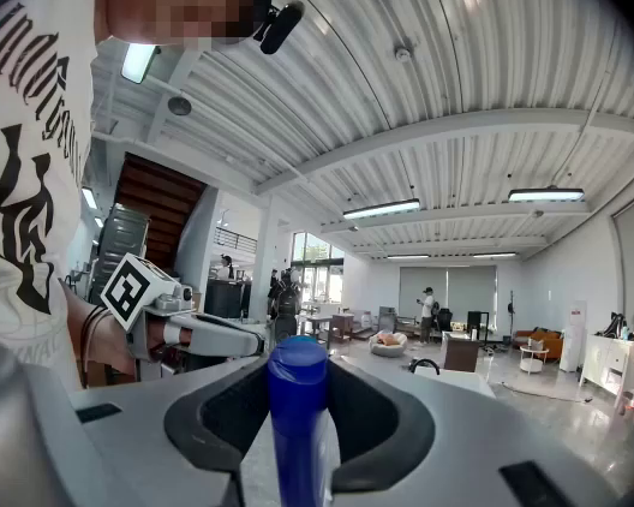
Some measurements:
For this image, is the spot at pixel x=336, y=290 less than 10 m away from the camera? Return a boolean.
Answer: True
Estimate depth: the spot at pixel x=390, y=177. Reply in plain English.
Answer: 2.45 m from the camera.
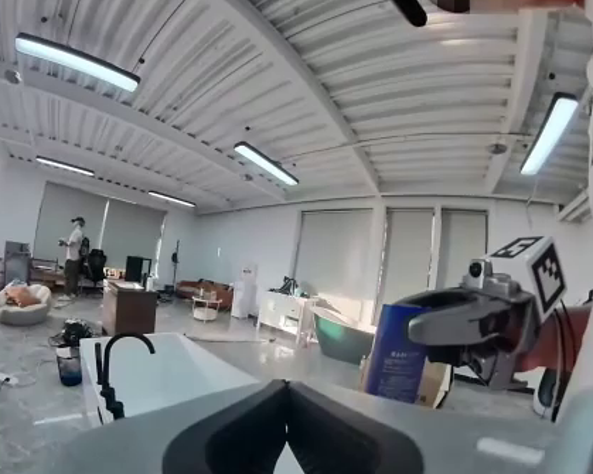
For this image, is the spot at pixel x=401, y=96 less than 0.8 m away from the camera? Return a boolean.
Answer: False
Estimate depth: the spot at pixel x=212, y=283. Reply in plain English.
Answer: 5.52 m from the camera.
